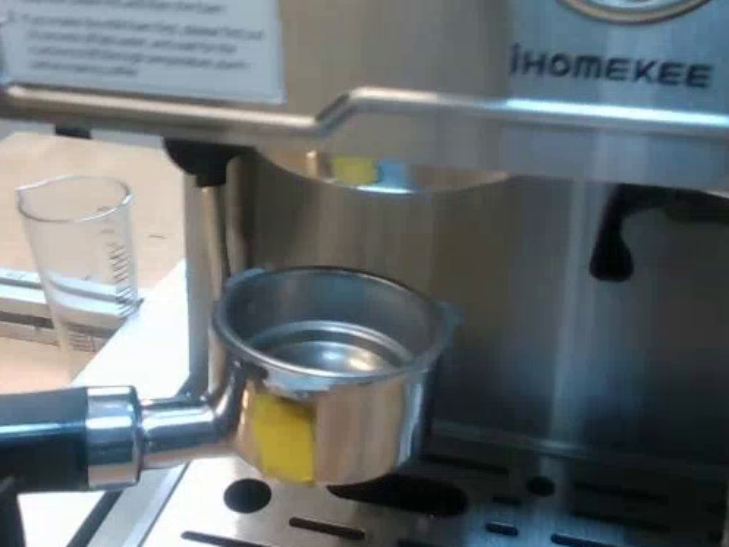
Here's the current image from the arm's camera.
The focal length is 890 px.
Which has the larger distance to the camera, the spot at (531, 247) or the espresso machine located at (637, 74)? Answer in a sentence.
Between the spot at (531, 247) and the espresso machine located at (637, 74), the greater distance from the camera belongs to the spot at (531, 247).
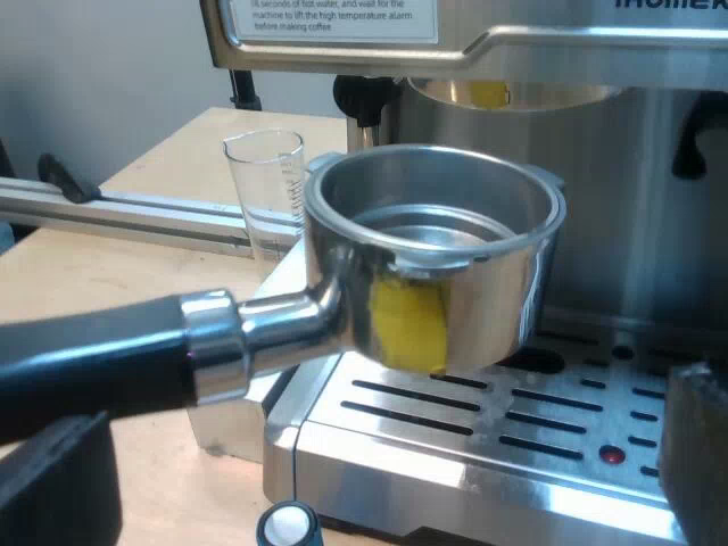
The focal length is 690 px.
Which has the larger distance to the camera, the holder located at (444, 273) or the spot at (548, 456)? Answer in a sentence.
Between the holder located at (444, 273) and the spot at (548, 456), the greater distance from the camera belongs to the spot at (548, 456).
